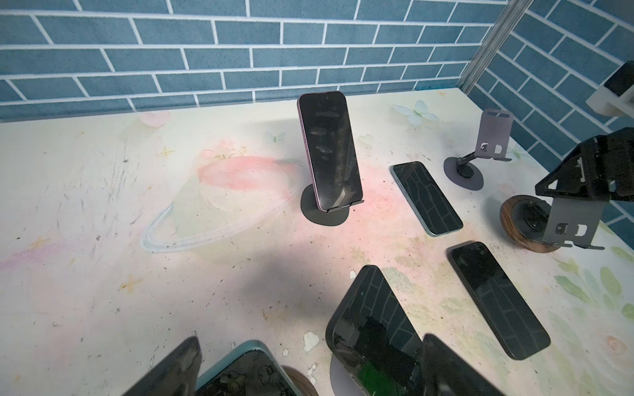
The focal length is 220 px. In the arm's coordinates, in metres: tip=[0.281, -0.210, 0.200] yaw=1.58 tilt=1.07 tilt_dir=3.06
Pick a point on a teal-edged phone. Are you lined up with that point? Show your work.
Teal-edged phone: pixel (247, 373)
Going straight down, the gripper lands at: (280, 366)
Offset right in the picture ≈ -0.027 m
Offset up in the picture ≈ -0.008 m
Picture right, in the arm's axes = (cos(yaw), sin(yaw)) = (cos(1.58), sin(1.58)) = (-0.009, 1.000)
Picture up, in the arm's axes = (-sin(yaw), cos(yaw)) = (-1.000, -0.009)
Move = offset right × picture right + offset up × picture up = -0.027 × (-0.009, 1.000) + (-0.008) × (-1.000, -0.009) = (0.008, -0.027) m
New position = tip + move = (0.281, -0.210) + (0.008, -0.027) = (0.289, -0.237) m
Distance to move = √(0.008² + (-0.027)²) = 0.028 m
Lined up (within 0.02 m)? 0.028 ≥ 0.02, so no
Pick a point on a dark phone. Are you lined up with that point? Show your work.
Dark phone: pixel (322, 109)
Going straight down, the gripper lands at: (280, 366)
Offset right in the picture ≈ 0.032 m
Offset up in the picture ≈ 0.266 m
Picture right, in the arm's axes = (cos(yaw), sin(yaw)) = (cos(1.58), sin(1.58)) = (-0.009, 1.000)
Picture up, in the arm's axes = (-sin(yaw), cos(yaw)) = (-1.000, -0.009)
Move = offset right × picture right + offset up × picture up = 0.032 × (-0.009, 1.000) + 0.266 × (-1.000, -0.009) = (-0.266, 0.030) m
New position = tip + move = (0.281, -0.210) + (-0.266, 0.030) = (0.015, -0.180) m
Distance to move = √((-0.266)² + 0.030²) = 0.268 m
Lined up (within 0.02 m)? 0.268 ≥ 0.02, so no
